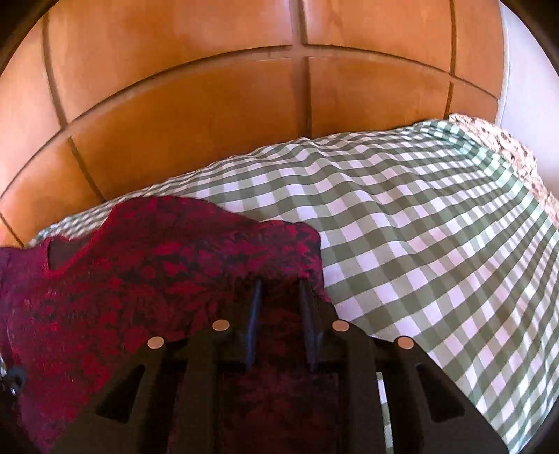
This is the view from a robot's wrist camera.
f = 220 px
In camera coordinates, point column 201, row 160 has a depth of 0.32 m.
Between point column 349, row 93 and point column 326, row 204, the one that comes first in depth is point column 326, row 204.
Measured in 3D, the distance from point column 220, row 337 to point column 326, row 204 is 0.14 m.
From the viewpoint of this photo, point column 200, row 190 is 0.21 m away.
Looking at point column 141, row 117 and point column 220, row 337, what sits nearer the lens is point column 220, row 337.
